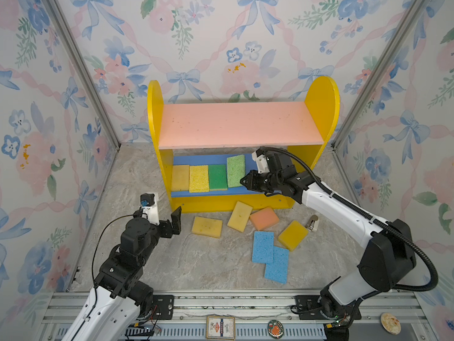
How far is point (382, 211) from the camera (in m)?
0.93
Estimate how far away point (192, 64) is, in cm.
94.4
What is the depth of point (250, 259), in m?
0.85
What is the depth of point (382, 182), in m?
0.93
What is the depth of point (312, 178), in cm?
57.3
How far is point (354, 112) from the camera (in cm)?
107.6
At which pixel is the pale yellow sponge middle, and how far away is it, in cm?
(180, 173), 90.9 cm
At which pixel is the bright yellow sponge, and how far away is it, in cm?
(199, 180), 89.2 cm
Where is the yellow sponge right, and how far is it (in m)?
(292, 237), 0.906 m
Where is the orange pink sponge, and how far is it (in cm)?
(263, 218), 94.5 cm
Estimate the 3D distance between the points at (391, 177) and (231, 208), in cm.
63.3
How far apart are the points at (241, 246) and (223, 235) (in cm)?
8.4
